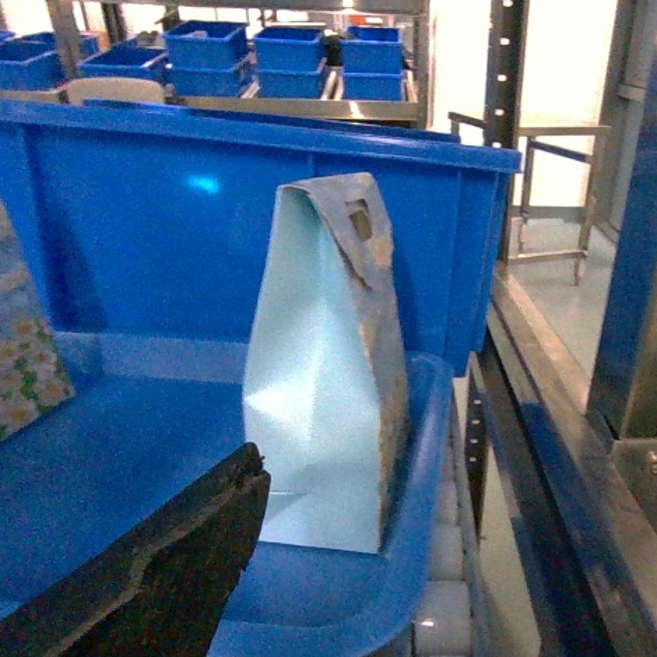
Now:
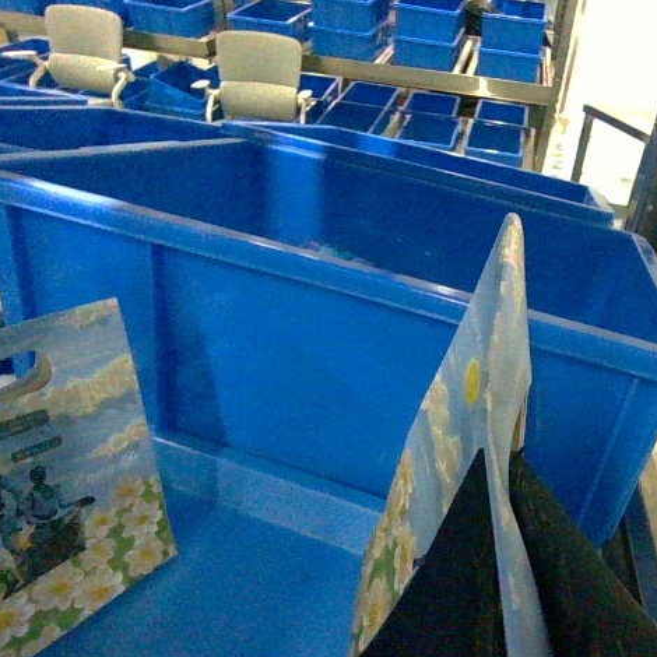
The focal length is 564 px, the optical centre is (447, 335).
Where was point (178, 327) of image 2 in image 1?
[55, 212]
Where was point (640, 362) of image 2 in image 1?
[455, 156]
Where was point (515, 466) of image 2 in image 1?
on the gripper
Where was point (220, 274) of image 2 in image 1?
[88, 148]
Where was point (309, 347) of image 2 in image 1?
[182, 205]
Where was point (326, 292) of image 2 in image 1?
[188, 147]
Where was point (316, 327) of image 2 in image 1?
[185, 184]
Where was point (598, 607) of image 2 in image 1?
on the gripper
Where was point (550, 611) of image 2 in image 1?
on the gripper
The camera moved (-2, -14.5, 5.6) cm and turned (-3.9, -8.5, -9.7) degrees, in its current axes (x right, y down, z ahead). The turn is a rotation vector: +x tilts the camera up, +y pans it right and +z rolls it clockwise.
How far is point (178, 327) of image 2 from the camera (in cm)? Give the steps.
In image 1: (55, 212)
Lens distortion: small
Without the rotation = (55, 212) rotated by (3.9, 8.5, 9.7) degrees = (188, 129)
Shift in y = 129 - 327 = -198 px
Pixels from centre = 129 - 335 = -206 px
Depth = (focal length · move down - pixels from centre · move ahead) / shift = (564 · (-14.5) - (-206) · 5.6) / (-198) = (-8178 - (-1153.6)) / (-198) = -7024.4 / (-198) = 35.5 cm
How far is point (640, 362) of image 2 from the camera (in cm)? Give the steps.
In image 1: (455, 156)
Lens distortion: small
Without the rotation = (455, 156) rotated by (3.9, 8.5, 9.7) degrees = (575, 121)
Shift in y = 121 - 362 = -241 px
Pixels from centre = 121 - 335 = -214 px
Depth = (focal length · move down - pixels from centre · move ahead) / shift = (564 · (-14.5) - (-214) · 5.6) / (-241) = (-8178 - (-1198.4)) / (-241) = -6979.6 / (-241) = 29.0 cm
